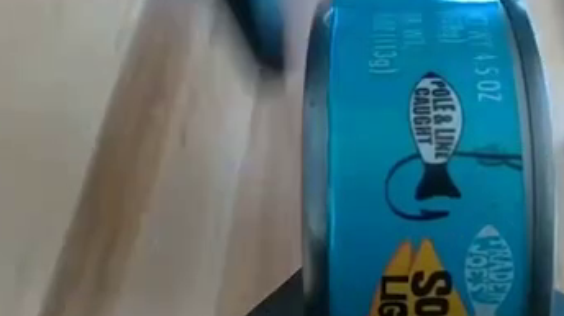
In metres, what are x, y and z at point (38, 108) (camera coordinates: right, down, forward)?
(-0.072, -0.014, 0.175)

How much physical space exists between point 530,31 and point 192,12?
6.02 inches

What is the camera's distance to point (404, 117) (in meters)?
0.07

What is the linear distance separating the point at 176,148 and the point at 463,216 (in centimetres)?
12.6

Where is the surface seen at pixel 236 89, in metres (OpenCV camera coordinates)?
(-0.015, -0.024, 0.197)

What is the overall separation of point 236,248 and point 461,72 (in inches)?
4.39

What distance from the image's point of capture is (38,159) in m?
0.17

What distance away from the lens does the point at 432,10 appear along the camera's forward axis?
3.17 inches

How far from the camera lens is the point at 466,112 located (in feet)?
0.23

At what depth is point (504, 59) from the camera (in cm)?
7.3

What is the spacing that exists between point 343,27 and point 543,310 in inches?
1.98

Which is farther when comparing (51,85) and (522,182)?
(51,85)

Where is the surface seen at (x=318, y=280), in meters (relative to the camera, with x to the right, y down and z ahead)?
(0.005, 0.017, 0.075)

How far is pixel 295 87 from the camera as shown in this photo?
0.20 m

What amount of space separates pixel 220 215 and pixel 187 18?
78 millimetres

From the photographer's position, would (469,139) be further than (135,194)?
No

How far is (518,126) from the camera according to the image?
69 millimetres

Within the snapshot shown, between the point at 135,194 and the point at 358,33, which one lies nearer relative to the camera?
the point at 358,33

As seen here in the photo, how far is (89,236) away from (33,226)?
14 mm

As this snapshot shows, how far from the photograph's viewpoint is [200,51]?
0.20 metres

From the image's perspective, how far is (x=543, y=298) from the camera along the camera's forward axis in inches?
2.67
